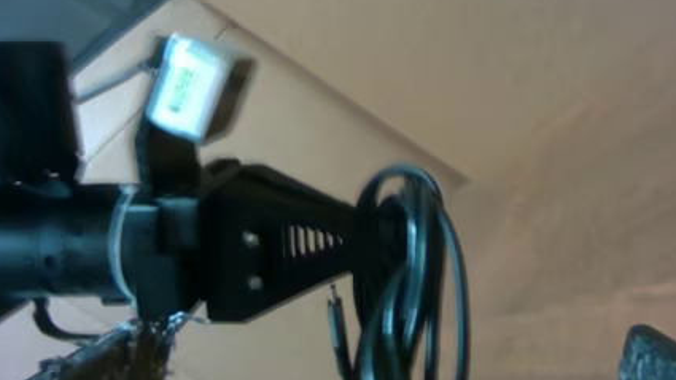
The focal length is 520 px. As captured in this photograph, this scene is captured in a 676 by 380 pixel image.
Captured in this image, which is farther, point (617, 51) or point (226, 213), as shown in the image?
point (617, 51)

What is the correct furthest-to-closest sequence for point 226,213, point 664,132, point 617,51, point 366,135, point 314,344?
1. point 366,135
2. point 314,344
3. point 617,51
4. point 664,132
5. point 226,213

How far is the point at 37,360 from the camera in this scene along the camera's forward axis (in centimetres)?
88.5

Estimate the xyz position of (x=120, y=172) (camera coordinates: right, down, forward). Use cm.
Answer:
(-40.4, -3.5, 102.1)

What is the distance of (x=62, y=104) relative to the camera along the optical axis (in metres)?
0.256

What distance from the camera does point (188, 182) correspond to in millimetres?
256

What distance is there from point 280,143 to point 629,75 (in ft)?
2.295

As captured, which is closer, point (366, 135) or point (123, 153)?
point (123, 153)

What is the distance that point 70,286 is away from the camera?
253 millimetres

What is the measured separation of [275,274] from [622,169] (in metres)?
0.427

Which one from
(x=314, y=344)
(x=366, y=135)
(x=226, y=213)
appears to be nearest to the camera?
(x=226, y=213)

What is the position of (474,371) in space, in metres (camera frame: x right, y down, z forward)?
(0.161, 0.211, 0.599)

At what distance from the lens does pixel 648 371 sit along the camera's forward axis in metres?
0.080

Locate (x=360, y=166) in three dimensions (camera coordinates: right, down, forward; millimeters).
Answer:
(52, -53, 1133)

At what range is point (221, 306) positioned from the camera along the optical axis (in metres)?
0.247

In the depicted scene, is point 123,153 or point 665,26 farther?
point 123,153

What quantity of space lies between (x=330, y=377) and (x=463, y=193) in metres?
0.459

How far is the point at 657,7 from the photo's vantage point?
57.3 centimetres

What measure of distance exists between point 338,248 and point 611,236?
0.342 metres

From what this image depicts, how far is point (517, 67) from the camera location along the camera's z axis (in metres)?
0.777

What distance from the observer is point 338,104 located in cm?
116.5

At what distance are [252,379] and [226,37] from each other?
27.91 inches

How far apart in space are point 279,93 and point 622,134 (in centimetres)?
75.9
